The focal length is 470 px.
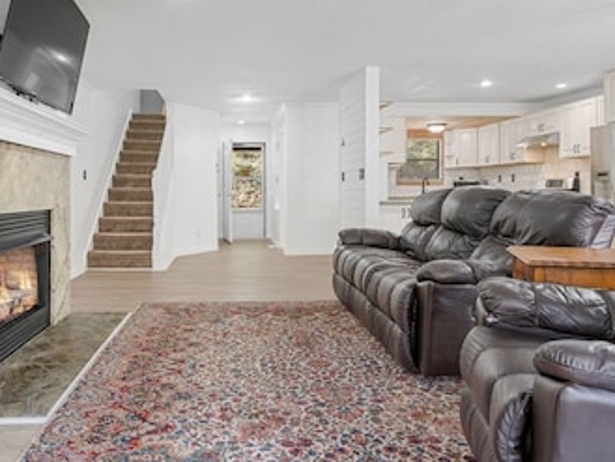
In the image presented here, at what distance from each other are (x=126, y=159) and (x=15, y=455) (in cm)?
584

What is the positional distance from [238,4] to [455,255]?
2.35 meters

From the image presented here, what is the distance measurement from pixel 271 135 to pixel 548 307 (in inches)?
305

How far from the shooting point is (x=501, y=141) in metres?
7.86

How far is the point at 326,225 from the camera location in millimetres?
7432

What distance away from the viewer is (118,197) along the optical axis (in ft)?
21.0

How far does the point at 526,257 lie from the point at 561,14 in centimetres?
252

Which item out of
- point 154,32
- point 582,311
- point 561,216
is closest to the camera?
point 582,311

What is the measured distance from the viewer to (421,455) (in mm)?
1906

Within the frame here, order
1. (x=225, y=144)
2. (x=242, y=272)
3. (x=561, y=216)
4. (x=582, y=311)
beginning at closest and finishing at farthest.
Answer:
(x=582, y=311) → (x=561, y=216) → (x=242, y=272) → (x=225, y=144)

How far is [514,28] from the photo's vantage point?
4.15 m

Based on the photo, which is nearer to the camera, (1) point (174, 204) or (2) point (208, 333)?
(2) point (208, 333)

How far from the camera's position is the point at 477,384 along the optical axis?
5.19 feet

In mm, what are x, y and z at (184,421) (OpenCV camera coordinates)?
(-544, 801, 2012)

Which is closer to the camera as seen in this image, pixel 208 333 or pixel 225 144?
pixel 208 333

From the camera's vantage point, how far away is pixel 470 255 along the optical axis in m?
3.43

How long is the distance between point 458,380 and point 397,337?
35 centimetres

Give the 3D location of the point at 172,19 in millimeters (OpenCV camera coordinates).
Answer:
(-1077, -1675, 3426)

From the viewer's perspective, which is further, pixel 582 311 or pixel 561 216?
pixel 561 216

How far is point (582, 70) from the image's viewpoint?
576cm

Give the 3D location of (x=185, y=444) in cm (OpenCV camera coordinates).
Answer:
(-49, 82, 185)

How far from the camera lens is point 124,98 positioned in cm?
722

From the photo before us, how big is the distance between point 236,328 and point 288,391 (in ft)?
3.47
